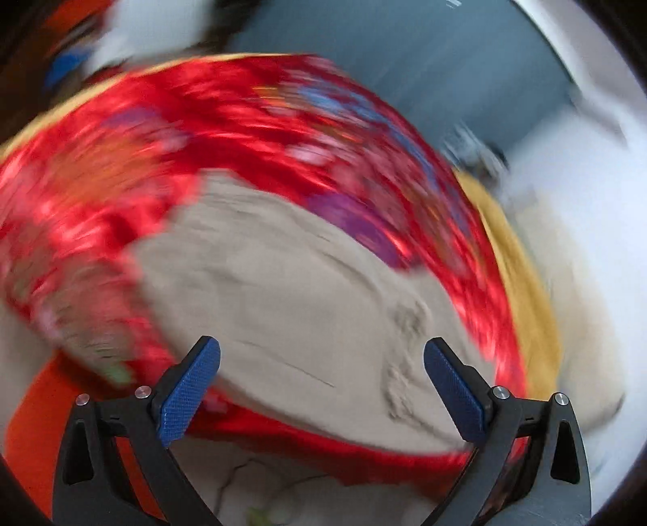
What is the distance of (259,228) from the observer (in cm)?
22.6

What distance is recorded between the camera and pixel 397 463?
0.196 meters

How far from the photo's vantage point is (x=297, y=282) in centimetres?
22.3

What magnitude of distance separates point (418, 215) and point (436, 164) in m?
0.830

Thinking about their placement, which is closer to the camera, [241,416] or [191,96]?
[241,416]

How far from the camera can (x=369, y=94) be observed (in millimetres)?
1273

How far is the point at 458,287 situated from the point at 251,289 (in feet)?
1.562

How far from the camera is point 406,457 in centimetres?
19.8

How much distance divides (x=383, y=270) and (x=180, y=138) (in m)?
0.315

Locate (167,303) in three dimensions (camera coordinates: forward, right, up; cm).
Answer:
(14.3, -10.2, -2.4)

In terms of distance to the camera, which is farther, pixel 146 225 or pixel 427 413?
pixel 427 413

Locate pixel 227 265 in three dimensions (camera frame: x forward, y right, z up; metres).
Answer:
(0.188, -0.074, 0.001)

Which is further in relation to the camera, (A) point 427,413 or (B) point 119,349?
(A) point 427,413

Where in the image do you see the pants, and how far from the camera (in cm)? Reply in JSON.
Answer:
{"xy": [291, 307], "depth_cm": 20.5}

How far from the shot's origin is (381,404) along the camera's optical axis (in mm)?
207

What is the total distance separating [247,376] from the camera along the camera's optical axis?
0.156 metres

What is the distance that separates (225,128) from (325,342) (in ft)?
1.039

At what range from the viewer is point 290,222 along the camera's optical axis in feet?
0.831
